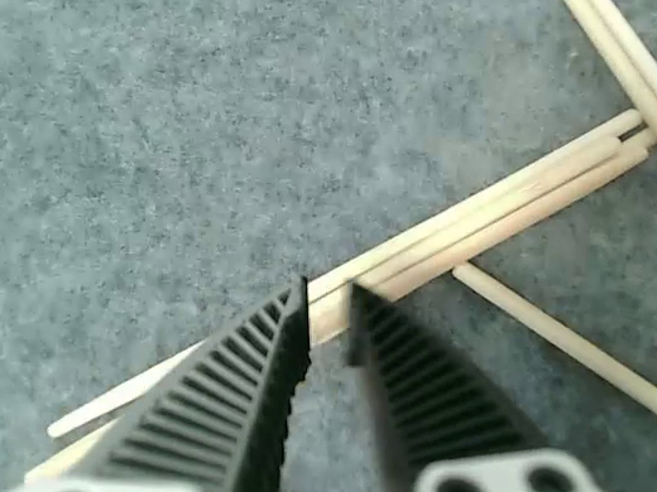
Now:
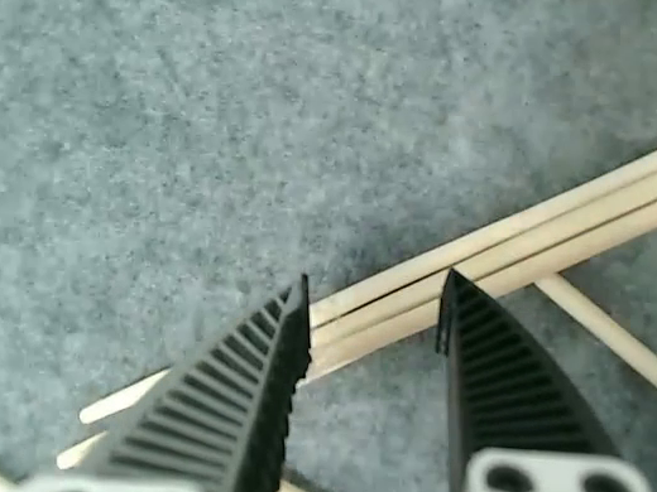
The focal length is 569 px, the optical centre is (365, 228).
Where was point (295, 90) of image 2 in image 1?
[243, 139]
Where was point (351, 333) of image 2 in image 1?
hidden
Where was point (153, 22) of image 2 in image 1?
[130, 97]
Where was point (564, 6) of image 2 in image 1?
[456, 59]
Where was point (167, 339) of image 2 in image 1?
[132, 357]
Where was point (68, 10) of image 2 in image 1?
[62, 95]
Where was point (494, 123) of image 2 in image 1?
[409, 149]
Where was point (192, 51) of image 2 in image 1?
[160, 117]
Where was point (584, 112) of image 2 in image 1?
[481, 135]
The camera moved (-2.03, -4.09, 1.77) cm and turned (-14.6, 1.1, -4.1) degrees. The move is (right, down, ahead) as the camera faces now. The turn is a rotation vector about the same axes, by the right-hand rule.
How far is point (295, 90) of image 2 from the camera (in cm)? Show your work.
In image 1: (243, 139)
Lens distortion: small
Corrected for the turn = (243, 139) rotated by (14.6, -1.1, 4.1) degrees = (234, -30)
Parallax in y = -30 - 90 = -120 px
Pixels from centre = -30 - 228 = -258 px
Depth = (focal length · move down - pixels from centre · move ahead) / parallax = (569 · (-4.09) - (-258) · 1.77) / (-120) = (-2327.21 - (-456.66)) / (-120) = -1870.55 / (-120) = 15.6 cm
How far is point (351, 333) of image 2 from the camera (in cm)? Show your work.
In image 1: hidden, so can't triangulate
Depth ≈ 14.6 cm
